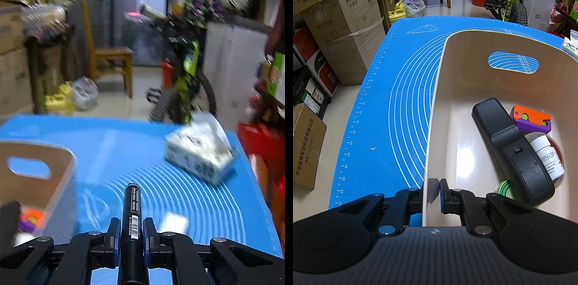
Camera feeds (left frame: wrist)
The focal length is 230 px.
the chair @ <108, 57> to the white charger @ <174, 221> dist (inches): 73.4
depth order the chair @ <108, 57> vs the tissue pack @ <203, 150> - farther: chair
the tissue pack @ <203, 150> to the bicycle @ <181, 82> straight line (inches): 26.4
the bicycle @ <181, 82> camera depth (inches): 41.2
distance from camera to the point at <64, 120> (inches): 25.8
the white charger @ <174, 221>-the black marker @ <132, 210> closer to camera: black marker
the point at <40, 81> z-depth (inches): 54.9
